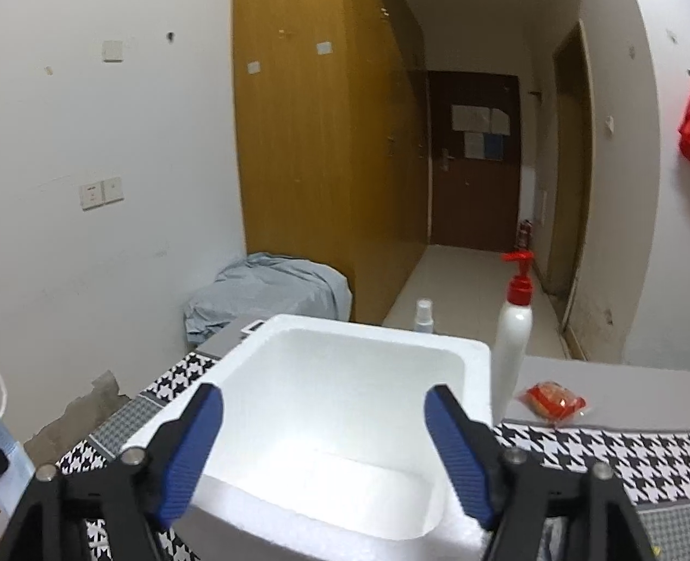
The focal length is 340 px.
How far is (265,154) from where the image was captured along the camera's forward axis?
1.468 meters

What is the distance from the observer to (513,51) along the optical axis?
8.893ft

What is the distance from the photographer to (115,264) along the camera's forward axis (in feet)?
3.183

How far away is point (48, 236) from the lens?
707 millimetres

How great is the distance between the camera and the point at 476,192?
11.509 ft

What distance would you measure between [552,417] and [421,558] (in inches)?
13.05

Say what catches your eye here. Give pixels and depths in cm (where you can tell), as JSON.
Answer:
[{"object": "foam box", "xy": [350, 528]}, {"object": "red packet", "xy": [553, 400], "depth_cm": 33.9}, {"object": "small spray bottle", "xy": [423, 315], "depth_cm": 37.5}, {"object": "white pump bottle", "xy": [512, 349], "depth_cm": 31.0}]

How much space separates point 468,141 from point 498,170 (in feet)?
1.522

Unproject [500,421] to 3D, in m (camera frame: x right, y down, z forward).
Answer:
(0.189, 0.165, 0.343)

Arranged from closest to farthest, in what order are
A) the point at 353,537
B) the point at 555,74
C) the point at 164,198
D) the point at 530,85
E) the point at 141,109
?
the point at 353,537, the point at 141,109, the point at 164,198, the point at 555,74, the point at 530,85

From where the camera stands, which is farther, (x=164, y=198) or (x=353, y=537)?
(x=164, y=198)

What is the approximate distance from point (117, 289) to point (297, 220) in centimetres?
85.8

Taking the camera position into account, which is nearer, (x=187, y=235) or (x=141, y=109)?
(x=141, y=109)

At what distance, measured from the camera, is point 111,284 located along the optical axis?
3.149 feet

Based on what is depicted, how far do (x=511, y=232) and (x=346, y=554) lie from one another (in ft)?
13.064

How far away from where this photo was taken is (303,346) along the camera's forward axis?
25.7 centimetres

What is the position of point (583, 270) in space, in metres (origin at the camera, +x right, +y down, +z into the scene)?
(1.477, -0.087, 1.673)

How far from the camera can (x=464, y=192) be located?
355.9 cm
